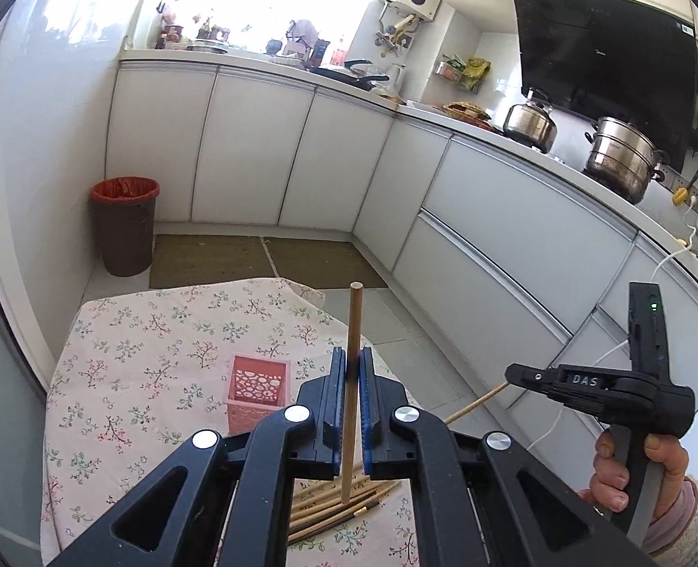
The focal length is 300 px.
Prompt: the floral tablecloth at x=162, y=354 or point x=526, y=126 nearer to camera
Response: The floral tablecloth at x=162, y=354.

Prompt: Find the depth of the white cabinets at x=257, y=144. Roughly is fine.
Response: About 1045 mm.

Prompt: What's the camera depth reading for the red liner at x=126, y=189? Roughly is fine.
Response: About 822 mm.

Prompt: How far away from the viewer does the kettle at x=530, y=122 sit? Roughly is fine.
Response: About 855 mm.

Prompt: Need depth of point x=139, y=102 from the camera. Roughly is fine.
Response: About 712 mm.

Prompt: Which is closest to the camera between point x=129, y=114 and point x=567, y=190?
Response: Point x=567, y=190.

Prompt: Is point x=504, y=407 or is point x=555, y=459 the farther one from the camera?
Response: Point x=504, y=407.

